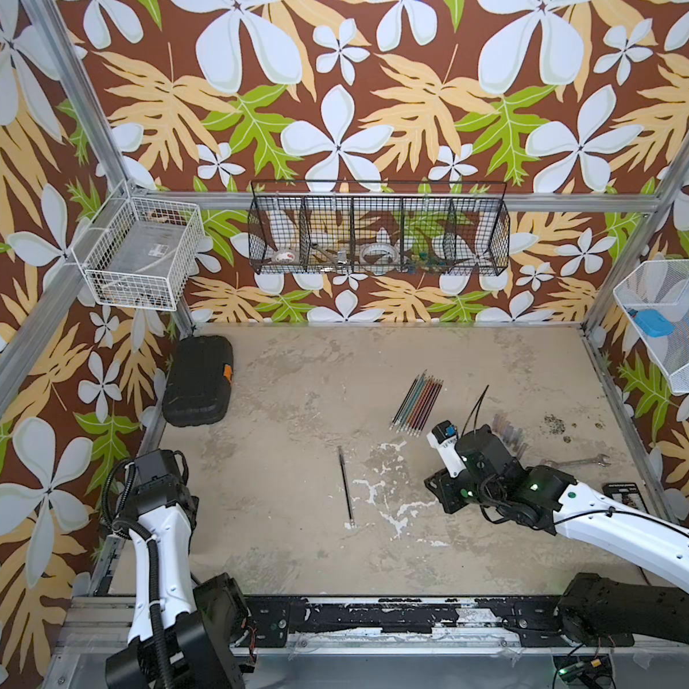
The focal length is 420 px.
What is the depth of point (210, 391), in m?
1.004
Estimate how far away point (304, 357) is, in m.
1.159
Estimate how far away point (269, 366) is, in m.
1.139
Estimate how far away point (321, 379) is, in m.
1.112
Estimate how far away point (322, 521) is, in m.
0.874
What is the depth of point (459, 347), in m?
1.196
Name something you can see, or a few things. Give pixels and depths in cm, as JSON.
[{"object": "black plastic tool case", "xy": [198, 384], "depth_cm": 101.9}, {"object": "white wire basket", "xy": [131, 268], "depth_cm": 83.0}]
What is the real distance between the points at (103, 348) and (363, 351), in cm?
61.3
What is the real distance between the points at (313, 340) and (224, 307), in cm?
28.4
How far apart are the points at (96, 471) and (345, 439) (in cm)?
52.0
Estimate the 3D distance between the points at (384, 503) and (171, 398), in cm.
55.5
